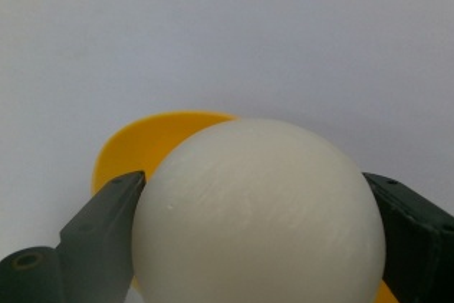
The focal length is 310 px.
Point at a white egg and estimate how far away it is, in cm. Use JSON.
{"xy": [259, 237], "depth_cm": 7.0}
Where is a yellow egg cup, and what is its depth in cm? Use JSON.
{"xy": [140, 145], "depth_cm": 12.9}
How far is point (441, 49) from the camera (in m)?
0.175
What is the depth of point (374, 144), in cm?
16.5
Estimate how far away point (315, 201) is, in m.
0.072
